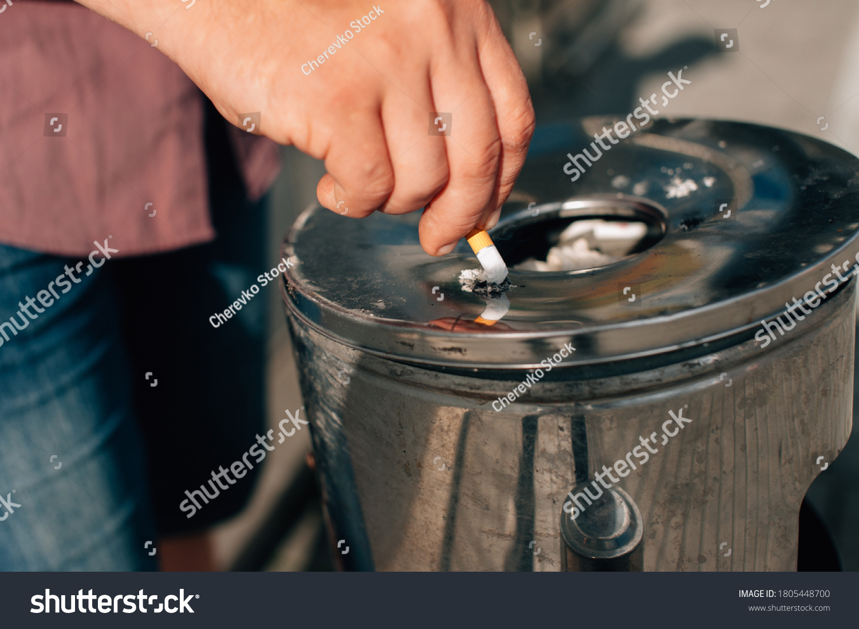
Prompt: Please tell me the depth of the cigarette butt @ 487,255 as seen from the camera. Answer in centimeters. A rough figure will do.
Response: 28cm

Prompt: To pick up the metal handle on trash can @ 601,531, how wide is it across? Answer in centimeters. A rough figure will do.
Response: 3cm

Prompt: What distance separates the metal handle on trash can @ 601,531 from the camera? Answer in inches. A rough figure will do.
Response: 11in

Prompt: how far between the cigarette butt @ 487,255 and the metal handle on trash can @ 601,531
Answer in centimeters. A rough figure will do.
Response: 10cm

